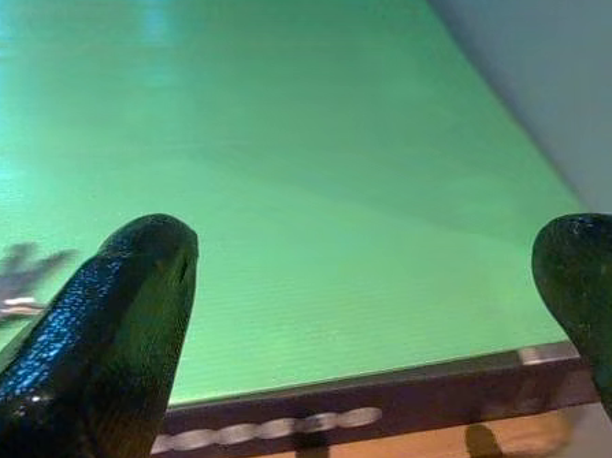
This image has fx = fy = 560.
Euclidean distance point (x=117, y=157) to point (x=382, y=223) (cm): 14.5
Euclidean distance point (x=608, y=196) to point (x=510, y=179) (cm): 5.3
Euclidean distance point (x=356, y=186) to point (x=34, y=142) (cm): 17.5
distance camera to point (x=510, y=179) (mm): 302
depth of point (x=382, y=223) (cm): 27.3
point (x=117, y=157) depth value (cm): 29.8
